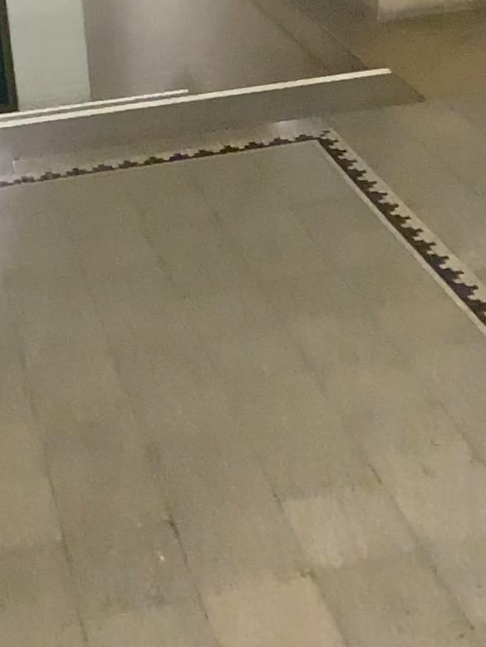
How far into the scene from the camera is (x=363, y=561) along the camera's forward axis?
2.35 meters

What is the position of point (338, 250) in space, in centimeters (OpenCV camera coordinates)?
(24, -19, 336)

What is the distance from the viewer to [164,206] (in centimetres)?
364

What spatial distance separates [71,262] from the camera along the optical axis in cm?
338

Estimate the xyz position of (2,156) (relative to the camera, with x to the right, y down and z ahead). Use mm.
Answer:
(-725, -499, 3930)

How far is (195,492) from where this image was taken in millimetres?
2533

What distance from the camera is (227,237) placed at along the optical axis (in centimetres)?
346

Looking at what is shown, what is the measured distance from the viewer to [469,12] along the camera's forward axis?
16.2 feet

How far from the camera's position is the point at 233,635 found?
2.21m

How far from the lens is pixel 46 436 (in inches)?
107

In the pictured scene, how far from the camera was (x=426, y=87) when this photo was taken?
4.29 m
